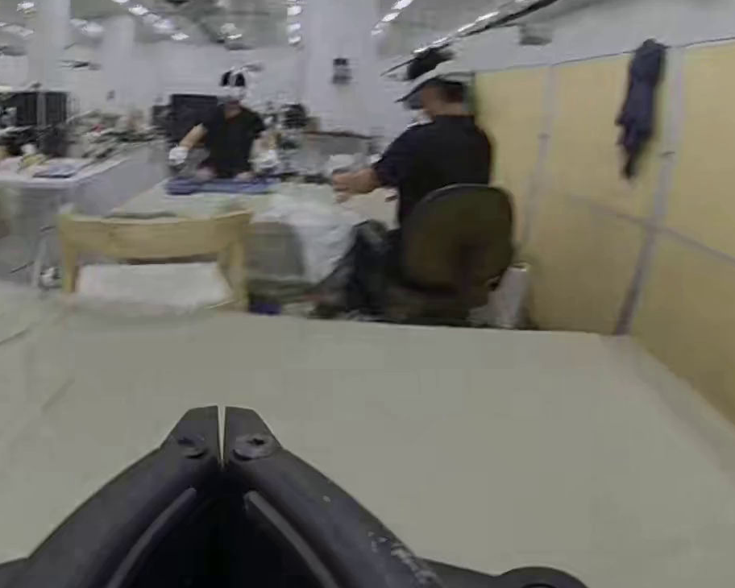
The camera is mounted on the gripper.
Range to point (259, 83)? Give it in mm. About 6863 millimeters.
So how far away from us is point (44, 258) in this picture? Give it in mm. About 1687 millimeters.
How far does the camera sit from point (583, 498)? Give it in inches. About 25.5 inches.
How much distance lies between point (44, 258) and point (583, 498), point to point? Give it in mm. About 2111 millimeters.
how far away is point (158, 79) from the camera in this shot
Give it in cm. About 683.2 centimeters.
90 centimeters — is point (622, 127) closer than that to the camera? No.
